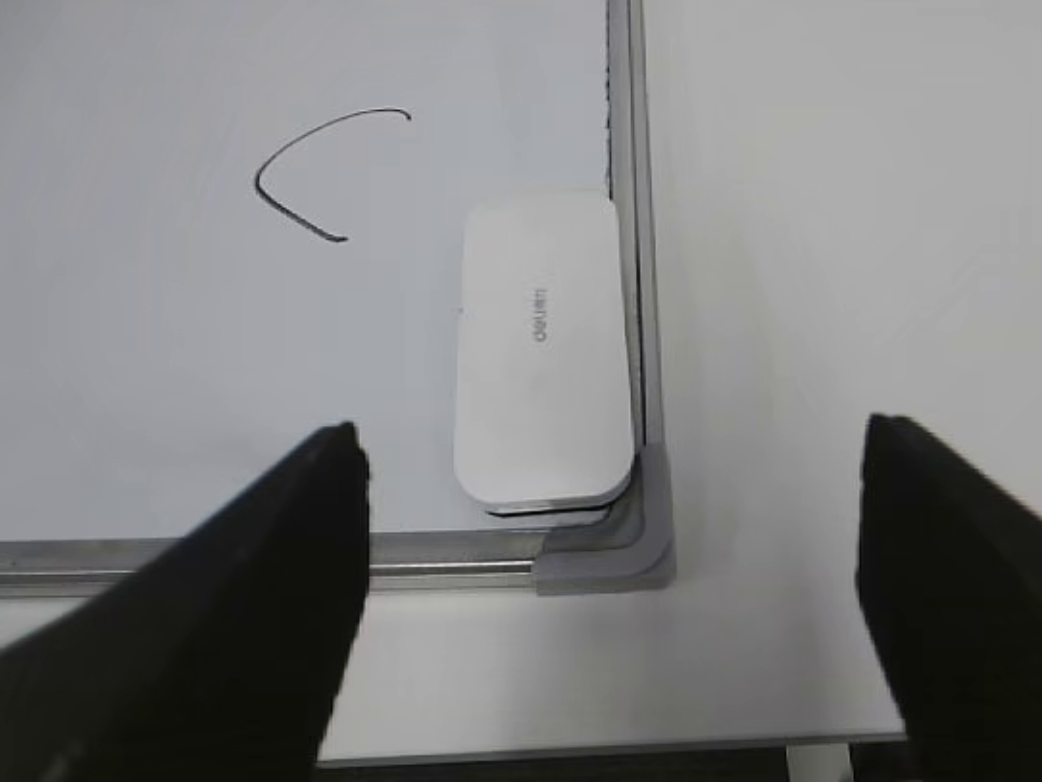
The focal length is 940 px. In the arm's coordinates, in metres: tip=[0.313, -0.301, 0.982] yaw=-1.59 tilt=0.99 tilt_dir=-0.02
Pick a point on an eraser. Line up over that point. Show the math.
Eraser: at (539, 352)
Where the gripper would land: (610, 721)
Gap right in the picture ≈ -0.023 m
Gap up in the picture ≈ 0.119 m
Picture right, in the arm's axes = (cos(yaw), sin(yaw)) = (cos(-1.59), sin(-1.59)) = (-0.019, -1.000)
Picture up, in the arm's axes = (-sin(yaw), cos(yaw)) = (1.000, -0.019)
Move = gap right × picture right + gap up × picture up = -0.023 × (-0.019, -1.000) + 0.119 × (1.000, -0.019) = (0.119, 0.021) m
Target = tip + move = (0.313, -0.301) + (0.119, 0.021) = (0.432, -0.280) m
Distance to move = √(0.119² + 0.021²) = 0.121 m
Lined up before moving (within 0.02 m)? 0.121 ≥ 0.02, so no
